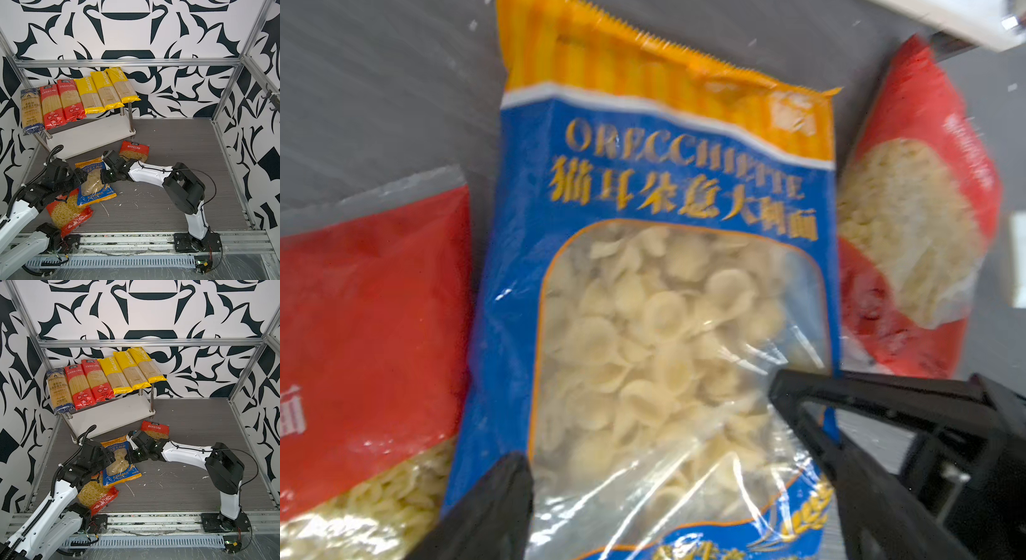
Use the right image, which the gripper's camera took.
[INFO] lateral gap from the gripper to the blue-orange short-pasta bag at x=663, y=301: 0.5 cm left
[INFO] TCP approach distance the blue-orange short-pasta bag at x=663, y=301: 8.4 cm
